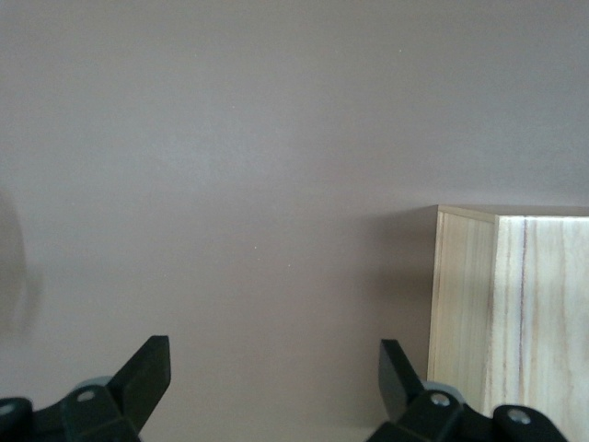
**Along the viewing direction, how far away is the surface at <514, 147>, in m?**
0.578 meters.

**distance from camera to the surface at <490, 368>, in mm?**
404 millimeters.

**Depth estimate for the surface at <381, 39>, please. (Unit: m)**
0.575 meters.

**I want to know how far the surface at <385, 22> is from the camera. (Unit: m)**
0.572 meters.

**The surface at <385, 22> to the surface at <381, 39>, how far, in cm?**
2.6 centimeters.

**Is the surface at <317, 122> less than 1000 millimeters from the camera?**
Yes.

